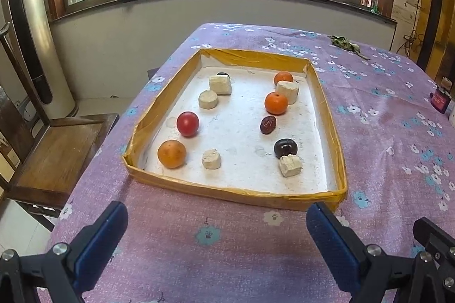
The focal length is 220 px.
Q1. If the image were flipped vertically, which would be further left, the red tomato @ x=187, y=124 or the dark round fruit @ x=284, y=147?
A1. The red tomato.

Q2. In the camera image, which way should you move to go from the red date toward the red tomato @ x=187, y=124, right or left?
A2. Left.

